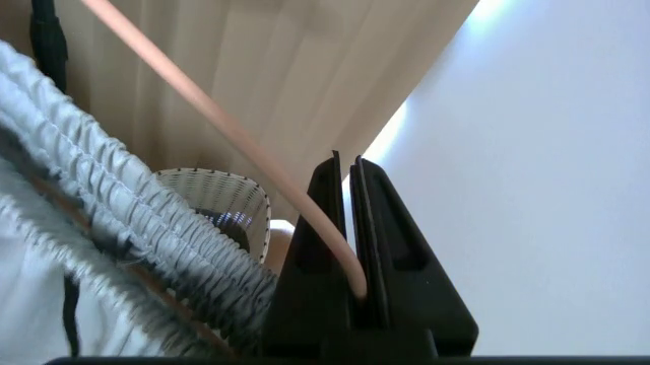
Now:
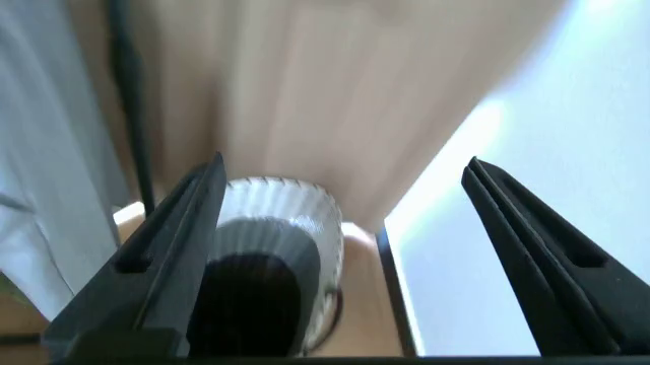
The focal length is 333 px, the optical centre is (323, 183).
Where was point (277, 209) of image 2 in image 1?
[205, 202]
